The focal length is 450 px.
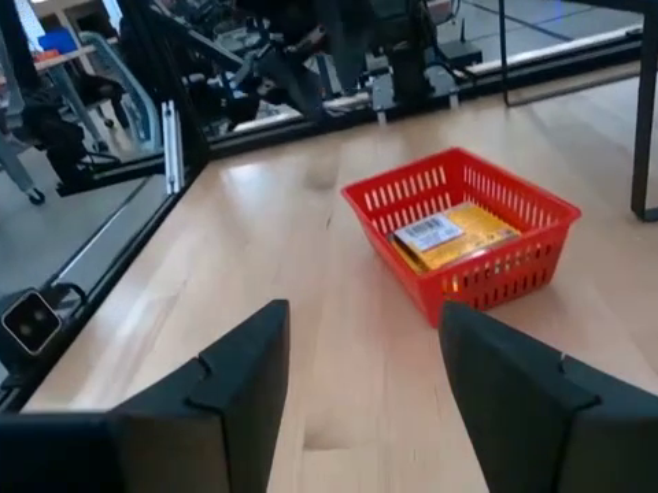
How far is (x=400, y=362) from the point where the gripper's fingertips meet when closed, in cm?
17.8

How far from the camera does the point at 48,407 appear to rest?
1.079ft

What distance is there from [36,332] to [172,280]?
12.0 cm

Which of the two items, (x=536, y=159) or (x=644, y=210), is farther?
(x=536, y=159)

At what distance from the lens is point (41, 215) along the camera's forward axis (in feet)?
11.240

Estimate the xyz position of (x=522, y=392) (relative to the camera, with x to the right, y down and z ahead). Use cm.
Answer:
(3.1, 2.3, 7.1)

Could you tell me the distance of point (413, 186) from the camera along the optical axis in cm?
38.1

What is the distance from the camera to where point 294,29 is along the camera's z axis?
1.361 ft

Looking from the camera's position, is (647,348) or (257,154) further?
(257,154)

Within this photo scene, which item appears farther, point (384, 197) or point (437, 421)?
point (384, 197)

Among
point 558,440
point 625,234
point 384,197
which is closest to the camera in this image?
point 558,440

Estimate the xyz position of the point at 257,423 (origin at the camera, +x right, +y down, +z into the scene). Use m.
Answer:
(-0.012, 0.029, 0.073)

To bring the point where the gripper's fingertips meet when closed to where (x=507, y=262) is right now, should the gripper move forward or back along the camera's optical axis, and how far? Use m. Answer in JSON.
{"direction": "forward", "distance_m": 0.160}

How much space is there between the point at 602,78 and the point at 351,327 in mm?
513

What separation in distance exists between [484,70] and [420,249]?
45.2cm

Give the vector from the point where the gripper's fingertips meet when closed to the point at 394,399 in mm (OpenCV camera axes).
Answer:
(27, 69, 145)

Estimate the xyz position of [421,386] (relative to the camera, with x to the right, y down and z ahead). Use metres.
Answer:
(0.053, 0.081, 0.257)

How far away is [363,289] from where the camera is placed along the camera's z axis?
346 mm

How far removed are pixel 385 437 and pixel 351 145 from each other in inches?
17.86

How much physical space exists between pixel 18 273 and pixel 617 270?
3.081m

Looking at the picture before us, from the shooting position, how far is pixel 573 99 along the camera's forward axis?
0.548 meters

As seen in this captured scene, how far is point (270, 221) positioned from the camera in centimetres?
48.9

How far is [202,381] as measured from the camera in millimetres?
64

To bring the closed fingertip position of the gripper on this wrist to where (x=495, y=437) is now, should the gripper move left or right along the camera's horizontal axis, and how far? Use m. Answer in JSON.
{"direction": "right", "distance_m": 0.020}

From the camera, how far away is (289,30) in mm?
417

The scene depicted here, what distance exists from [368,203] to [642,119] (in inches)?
7.88

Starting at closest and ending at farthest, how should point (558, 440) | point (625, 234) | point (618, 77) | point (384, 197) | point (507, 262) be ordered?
1. point (558, 440)
2. point (507, 262)
3. point (625, 234)
4. point (384, 197)
5. point (618, 77)
